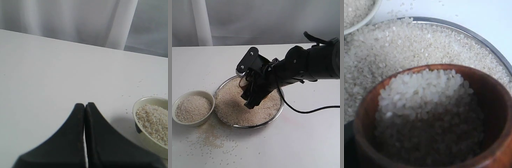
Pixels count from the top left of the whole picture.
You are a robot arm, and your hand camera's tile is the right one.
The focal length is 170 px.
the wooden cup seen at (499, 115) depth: 90 millimeters
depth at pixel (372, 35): 182 millimeters
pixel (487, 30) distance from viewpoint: 260 millimeters
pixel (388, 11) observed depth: 240 millimeters
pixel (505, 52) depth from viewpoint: 253 millimeters
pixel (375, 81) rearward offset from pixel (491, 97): 76 millimeters
